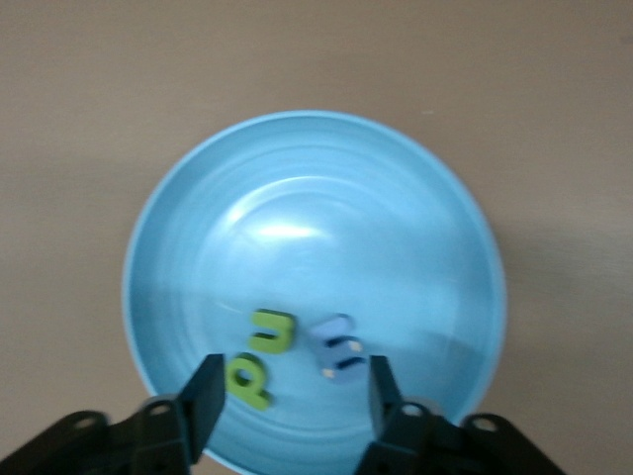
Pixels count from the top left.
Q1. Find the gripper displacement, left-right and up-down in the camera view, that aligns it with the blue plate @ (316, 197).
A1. Move 0.9 centimetres to the right and 8.2 centimetres up to align with the blue plate.

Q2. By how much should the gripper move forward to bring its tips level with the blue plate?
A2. The blue plate: 5.6 centimetres.

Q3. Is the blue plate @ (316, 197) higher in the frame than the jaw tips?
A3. Yes.

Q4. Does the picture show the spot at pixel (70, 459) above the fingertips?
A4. No.

